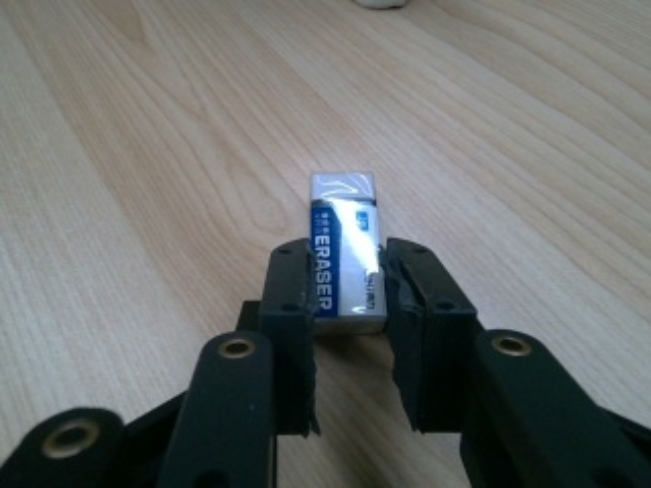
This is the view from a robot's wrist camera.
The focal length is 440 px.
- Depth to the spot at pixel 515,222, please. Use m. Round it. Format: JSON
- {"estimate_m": 0.13}
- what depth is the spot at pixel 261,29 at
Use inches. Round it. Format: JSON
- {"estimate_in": 7}
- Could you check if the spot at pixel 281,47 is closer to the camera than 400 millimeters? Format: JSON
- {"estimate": true}
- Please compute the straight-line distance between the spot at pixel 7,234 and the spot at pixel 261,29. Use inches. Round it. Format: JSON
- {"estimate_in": 5}
